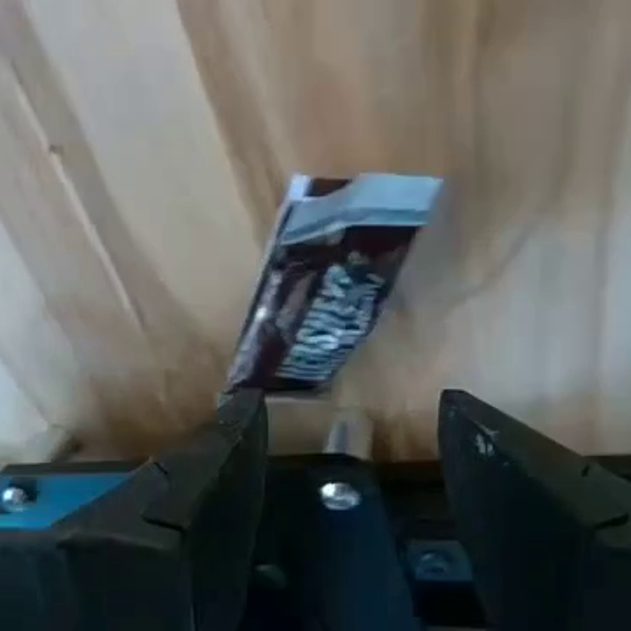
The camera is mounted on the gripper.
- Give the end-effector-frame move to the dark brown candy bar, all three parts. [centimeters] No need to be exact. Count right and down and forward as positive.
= [-1, -2, +2]
